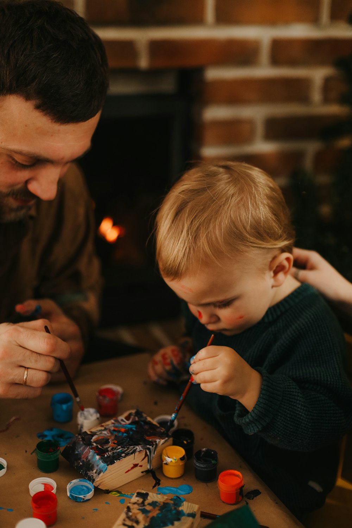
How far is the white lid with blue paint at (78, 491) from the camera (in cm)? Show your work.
Opposite edges: (66, 490), (94, 490)
True size ≈ 4.1 cm
Size in pixels = 94 − 66 = 28 px
Focal length ≈ 560 px
Depth = focal length × true size / size in pixels = 560 × 4.1 / 28 = 82.0 cm
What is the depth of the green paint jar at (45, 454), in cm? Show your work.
Opposite edges: (47, 439), (47, 473)
True size ≈ 5.3 cm
Size in pixels = 473 − 439 = 34 px
Depth = focal length × true size / size in pixels = 560 × 5.3 / 34 = 87.3 cm
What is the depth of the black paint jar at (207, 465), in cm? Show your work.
Opposite edges: (205, 448), (205, 483)
True size ≈ 5.5 cm
Size in pixels = 483 − 448 = 35 px
Depth = focal length × true size / size in pixels = 560 × 5.5 / 35 = 88.0 cm
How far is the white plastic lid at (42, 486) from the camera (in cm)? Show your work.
Opposite edges: (28, 488), (56, 484)
True size ≈ 4.2 cm
Size in pixels = √((56 − 28)² + (488 − 484)²) = 28 px
Depth = focal length × true size / size in pixels = 560 × 4.2 / 28 = 84.0 cm
